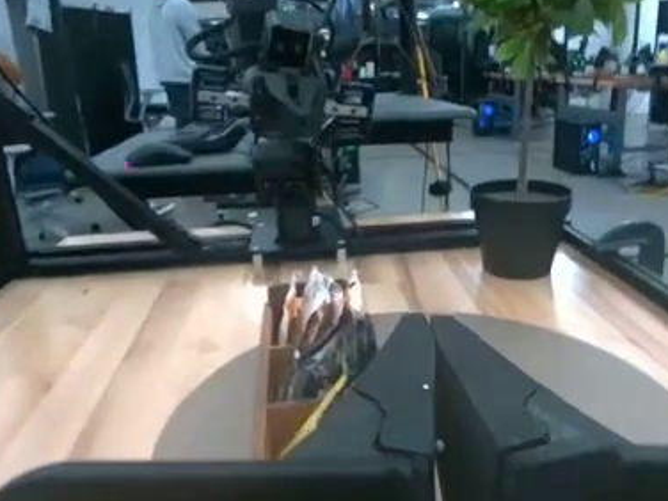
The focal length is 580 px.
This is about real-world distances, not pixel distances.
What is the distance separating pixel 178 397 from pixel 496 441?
441 mm

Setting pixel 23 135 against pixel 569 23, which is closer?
pixel 569 23

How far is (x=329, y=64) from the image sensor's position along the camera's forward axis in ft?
2.056

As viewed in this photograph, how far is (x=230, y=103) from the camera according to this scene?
0.569 metres

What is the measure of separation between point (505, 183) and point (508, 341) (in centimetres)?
26.1

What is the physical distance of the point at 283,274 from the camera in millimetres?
717

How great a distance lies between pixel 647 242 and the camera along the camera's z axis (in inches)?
27.05

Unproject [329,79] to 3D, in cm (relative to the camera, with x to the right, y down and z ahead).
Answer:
(-0.4, -18.3, 61.6)

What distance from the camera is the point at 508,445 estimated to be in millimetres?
61

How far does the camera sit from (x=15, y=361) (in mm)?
544

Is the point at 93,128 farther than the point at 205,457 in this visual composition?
Yes

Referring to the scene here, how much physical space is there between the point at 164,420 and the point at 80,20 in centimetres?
493.2

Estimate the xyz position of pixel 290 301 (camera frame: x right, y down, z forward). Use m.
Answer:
(-0.036, 0.042, 0.491)

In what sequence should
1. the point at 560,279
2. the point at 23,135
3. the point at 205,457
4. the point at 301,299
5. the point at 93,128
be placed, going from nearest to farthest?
the point at 205,457 → the point at 301,299 → the point at 560,279 → the point at 23,135 → the point at 93,128

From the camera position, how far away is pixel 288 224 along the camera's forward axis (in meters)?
0.759

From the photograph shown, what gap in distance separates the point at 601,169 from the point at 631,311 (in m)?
4.566

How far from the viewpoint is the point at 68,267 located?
0.751 meters

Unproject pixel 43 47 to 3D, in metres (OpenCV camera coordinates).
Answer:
(-2.134, -1.503, 4.376)

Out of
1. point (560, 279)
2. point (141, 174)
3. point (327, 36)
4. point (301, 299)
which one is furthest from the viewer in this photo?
point (141, 174)

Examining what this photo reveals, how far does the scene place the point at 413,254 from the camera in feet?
2.490

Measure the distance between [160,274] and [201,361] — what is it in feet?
0.832

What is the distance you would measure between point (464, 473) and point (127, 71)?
546.4 cm

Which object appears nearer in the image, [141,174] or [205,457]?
[205,457]
